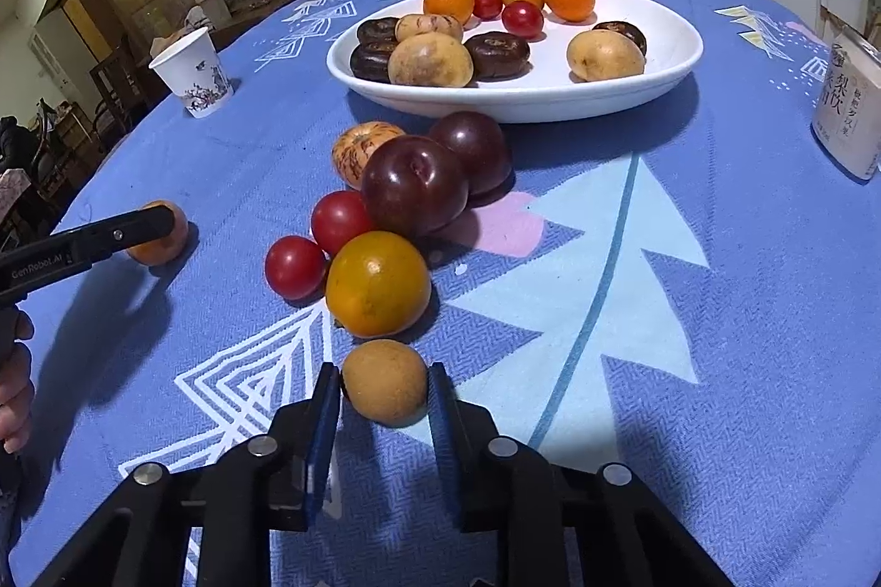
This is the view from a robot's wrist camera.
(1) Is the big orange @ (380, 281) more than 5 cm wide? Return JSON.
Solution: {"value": false}
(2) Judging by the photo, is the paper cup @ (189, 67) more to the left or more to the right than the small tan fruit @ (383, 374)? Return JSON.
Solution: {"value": "left"}
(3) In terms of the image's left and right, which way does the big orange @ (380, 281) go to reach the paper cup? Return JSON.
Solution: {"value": "left"}
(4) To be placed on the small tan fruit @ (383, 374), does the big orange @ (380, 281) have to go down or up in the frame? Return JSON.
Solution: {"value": "down"}
